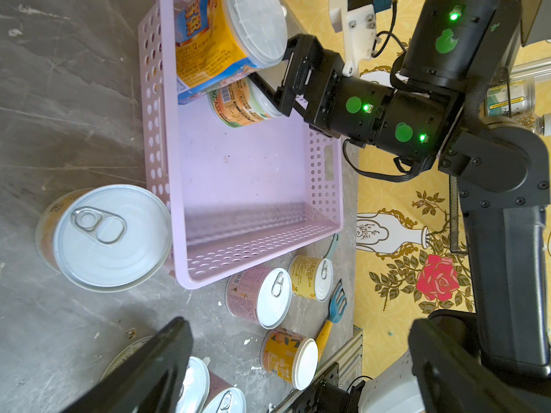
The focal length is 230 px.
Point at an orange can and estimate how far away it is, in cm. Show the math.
Pixel: (289, 351)
Edge pixels: (261, 348), (316, 367)
Apparent size = √((316 - 261)² + (367 - 348)²) = 58 px
Real size ≈ 9.3 cm
Depth = focal length × real size / apparent size = 230 × 9.3 / 58 = 36.9 cm
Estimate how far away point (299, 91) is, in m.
0.225
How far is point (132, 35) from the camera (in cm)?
23.5
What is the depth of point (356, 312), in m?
0.807
